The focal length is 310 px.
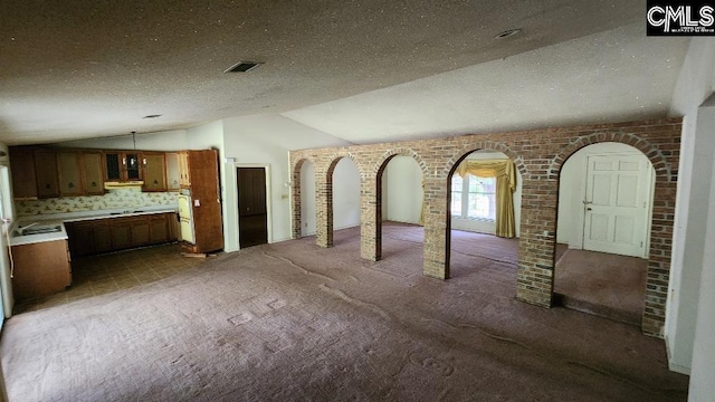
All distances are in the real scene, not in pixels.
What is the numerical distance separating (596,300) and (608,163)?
142 inches

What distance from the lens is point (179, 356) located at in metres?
3.07

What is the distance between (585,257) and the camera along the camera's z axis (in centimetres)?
601

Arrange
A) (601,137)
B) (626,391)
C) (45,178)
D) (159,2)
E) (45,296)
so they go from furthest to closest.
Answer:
(45,178) > (45,296) > (601,137) > (626,391) > (159,2)

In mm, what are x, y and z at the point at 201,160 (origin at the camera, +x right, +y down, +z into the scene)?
(-3170, -829, 6375)

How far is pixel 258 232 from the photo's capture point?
8.41m

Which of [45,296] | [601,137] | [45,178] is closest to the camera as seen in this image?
[601,137]

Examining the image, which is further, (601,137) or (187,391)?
(601,137)

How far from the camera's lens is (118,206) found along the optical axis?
7.04 meters

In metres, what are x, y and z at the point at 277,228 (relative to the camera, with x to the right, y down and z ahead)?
(-1.93, 0.66, 7.59)

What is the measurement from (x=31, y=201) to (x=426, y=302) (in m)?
7.54

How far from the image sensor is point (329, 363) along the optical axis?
9.64 feet

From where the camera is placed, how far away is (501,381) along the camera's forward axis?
2684 millimetres

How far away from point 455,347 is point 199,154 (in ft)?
19.0

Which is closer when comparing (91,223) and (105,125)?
(105,125)

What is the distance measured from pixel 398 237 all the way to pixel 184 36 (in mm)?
7224

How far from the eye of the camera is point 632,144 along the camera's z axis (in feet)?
10.9

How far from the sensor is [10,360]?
303 cm

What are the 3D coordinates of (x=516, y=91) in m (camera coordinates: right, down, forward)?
(2.16, -1.49, 4.26)

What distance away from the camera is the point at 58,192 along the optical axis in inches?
237

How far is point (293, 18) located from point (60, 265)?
568 cm

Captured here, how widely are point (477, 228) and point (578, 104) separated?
15.6ft

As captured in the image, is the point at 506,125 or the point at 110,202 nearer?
the point at 506,125
